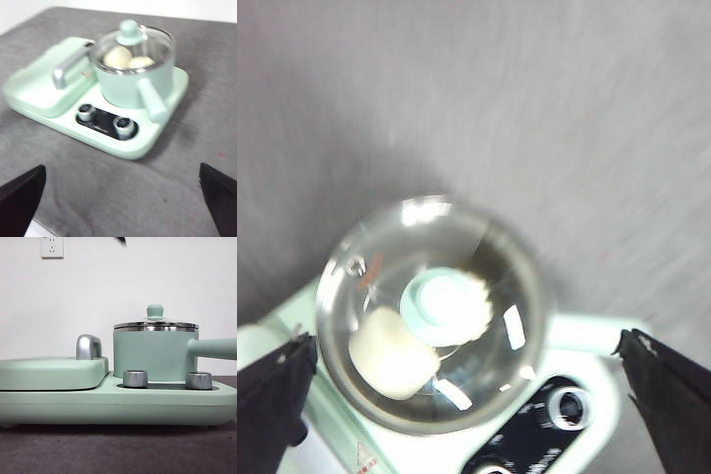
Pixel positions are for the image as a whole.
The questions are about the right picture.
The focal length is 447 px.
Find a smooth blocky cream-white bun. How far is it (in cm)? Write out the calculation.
Position in the image: (390, 352)
Edges: (360, 327), (423, 386)
Size in the image = √((423 − 360)² + (386 − 327)²) = 86 px
Real size ≈ 5.8 cm
Depth = focal length × real size ÷ size in the image = 447 × 5.8 ÷ 86 = 30.1 cm
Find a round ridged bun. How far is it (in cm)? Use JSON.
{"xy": [448, 309], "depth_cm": 25.7}
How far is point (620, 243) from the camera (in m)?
0.487
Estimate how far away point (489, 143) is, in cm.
50.3
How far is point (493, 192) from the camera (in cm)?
48.7
